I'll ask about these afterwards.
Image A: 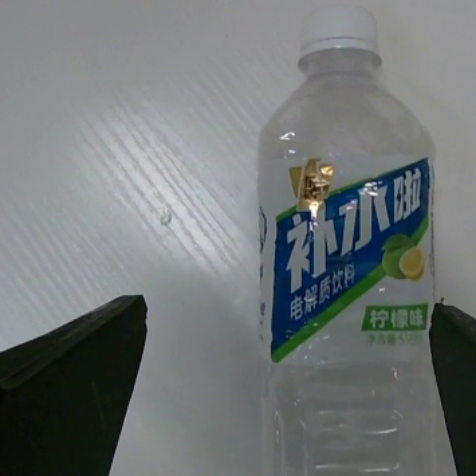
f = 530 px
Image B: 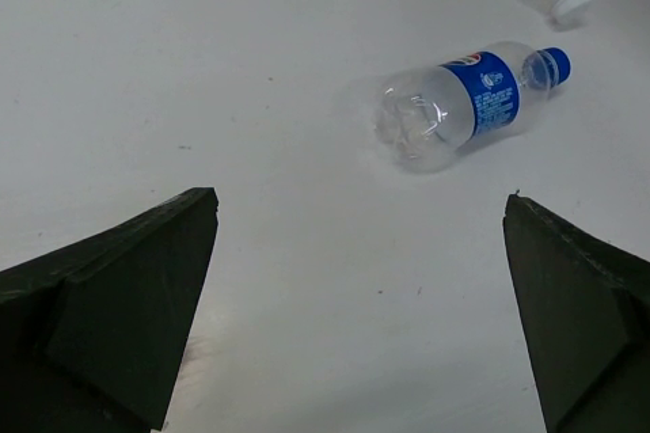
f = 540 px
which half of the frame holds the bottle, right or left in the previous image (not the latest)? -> right
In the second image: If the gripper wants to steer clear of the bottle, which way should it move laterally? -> left
